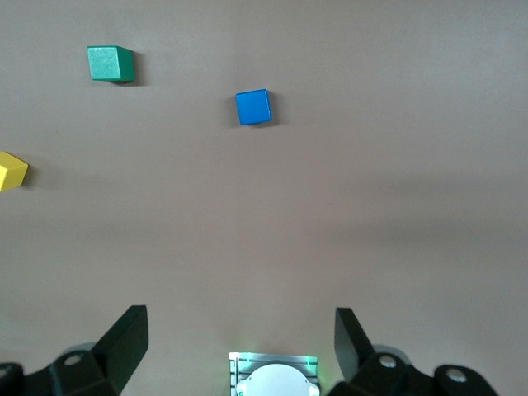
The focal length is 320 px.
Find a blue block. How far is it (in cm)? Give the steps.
Position in the image: (253, 102)
Edge pixels: (251, 90), (256, 123)
Apparent size = √((256 − 251)² + (123 − 90)²) = 33 px
Real size ≈ 4.9 cm
Distance = focal length × real size ÷ apparent size = 320 × 4.9 ÷ 33 = 47.5 cm
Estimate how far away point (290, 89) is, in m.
0.536
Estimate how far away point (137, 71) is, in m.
0.538
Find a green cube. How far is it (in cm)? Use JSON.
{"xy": [110, 62], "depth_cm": 48.9}
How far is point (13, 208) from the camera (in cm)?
62.4
